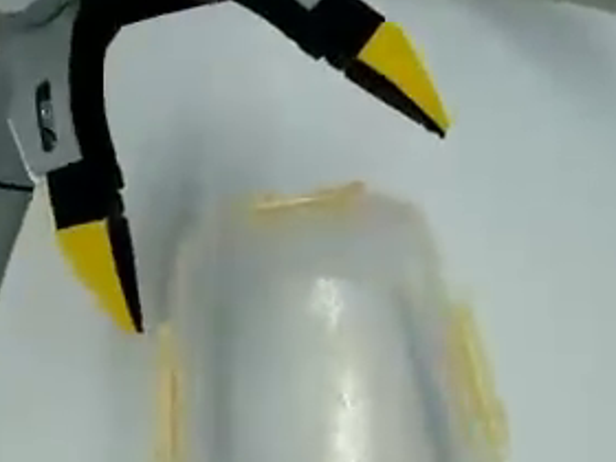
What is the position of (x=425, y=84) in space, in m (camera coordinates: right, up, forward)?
(0.043, 0.057, 0.168)

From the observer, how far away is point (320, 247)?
280mm

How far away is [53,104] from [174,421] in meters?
0.16

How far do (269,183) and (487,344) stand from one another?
17.7cm

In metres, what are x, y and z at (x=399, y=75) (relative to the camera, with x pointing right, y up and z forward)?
(0.032, 0.059, 0.165)

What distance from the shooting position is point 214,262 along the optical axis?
0.910ft

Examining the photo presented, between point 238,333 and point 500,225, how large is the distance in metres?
0.18

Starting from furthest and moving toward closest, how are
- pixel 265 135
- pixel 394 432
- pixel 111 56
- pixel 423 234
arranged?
pixel 111 56
pixel 265 135
pixel 423 234
pixel 394 432

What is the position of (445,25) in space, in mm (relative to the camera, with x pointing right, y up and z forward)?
(152, 249, 494)

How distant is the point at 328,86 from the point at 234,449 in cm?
31.1

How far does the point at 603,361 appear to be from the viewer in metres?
0.21

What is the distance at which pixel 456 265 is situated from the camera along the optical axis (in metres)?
0.26

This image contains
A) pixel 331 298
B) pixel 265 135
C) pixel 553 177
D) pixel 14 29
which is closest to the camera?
pixel 14 29

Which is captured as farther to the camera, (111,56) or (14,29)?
(111,56)

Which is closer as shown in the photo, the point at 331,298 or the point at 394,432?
the point at 394,432

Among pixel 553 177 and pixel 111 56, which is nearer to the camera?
pixel 553 177

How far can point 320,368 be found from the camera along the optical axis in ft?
0.74

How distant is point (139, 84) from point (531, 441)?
45.7 centimetres

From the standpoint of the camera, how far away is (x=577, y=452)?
18.4 centimetres

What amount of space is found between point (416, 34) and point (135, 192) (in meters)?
0.34

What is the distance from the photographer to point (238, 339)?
0.24 meters

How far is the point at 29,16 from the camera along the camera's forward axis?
13.0cm

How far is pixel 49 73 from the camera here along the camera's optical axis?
5.72 inches
